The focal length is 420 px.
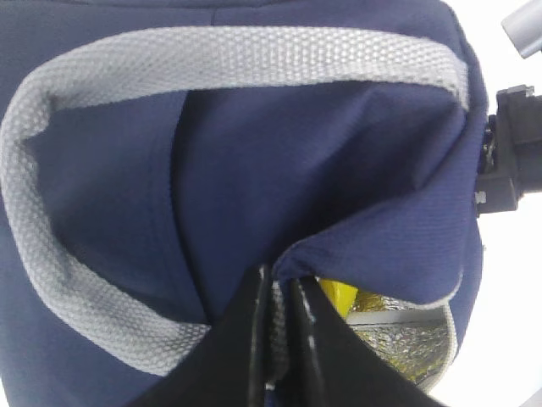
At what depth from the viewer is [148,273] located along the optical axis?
0.419 feet

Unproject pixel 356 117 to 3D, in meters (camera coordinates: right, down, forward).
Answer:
(0.024, -0.020, 0.115)

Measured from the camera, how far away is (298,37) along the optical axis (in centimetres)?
10.7

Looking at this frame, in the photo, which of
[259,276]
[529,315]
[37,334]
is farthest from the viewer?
[529,315]

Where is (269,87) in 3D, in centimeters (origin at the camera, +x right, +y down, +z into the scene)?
(0.0, -2.8, 11.5)

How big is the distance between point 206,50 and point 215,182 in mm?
36

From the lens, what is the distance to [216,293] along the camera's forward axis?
0.415 feet

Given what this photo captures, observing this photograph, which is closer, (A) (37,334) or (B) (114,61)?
(B) (114,61)

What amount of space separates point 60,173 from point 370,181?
3.64 inches

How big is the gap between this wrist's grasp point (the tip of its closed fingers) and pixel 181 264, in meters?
0.032

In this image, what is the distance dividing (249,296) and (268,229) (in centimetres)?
2.7

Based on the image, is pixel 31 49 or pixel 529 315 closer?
pixel 31 49

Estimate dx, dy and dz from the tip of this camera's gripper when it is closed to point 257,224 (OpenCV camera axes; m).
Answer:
(-0.007, -0.025, 0.001)

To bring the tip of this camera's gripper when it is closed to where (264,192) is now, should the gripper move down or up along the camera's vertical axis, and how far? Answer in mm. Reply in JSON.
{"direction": "up", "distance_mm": 35}

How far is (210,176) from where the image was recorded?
12.1 centimetres

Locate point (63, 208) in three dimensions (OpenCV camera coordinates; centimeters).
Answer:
(-6.2, 0.6, 12.5)

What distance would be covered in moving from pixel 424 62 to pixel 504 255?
1.542ft

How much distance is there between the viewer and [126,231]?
12.5 centimetres

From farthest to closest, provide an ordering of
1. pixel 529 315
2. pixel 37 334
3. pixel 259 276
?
pixel 529 315 > pixel 37 334 > pixel 259 276

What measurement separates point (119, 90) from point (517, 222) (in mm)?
542

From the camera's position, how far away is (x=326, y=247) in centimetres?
11.2

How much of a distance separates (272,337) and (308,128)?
55 mm

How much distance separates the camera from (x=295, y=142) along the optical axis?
0.380ft

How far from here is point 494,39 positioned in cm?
55.3

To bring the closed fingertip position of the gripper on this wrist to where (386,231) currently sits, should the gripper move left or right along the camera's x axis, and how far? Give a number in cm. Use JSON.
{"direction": "right", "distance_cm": 2.9}

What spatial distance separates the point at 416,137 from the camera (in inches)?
4.60

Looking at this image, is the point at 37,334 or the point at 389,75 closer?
the point at 389,75
